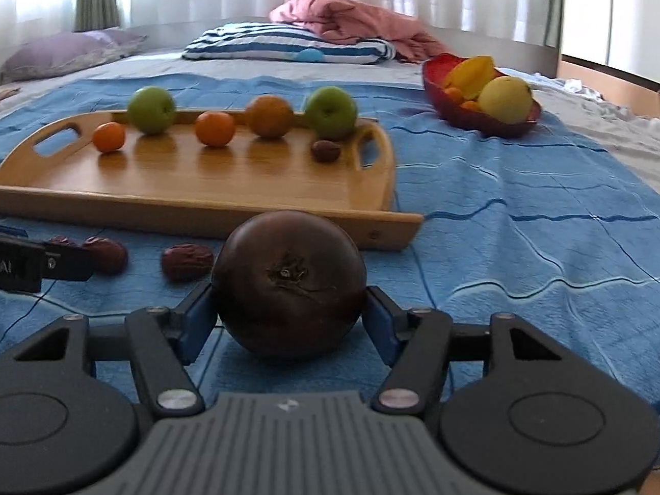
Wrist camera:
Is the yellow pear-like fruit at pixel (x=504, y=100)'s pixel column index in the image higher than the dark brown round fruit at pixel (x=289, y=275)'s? yes
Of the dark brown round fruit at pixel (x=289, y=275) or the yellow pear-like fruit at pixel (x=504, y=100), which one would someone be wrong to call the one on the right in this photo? the dark brown round fruit
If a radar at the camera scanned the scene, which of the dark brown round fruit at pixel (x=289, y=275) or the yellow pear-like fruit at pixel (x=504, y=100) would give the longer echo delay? the yellow pear-like fruit
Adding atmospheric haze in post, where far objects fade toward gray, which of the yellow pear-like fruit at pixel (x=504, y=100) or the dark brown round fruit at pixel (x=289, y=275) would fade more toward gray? the yellow pear-like fruit
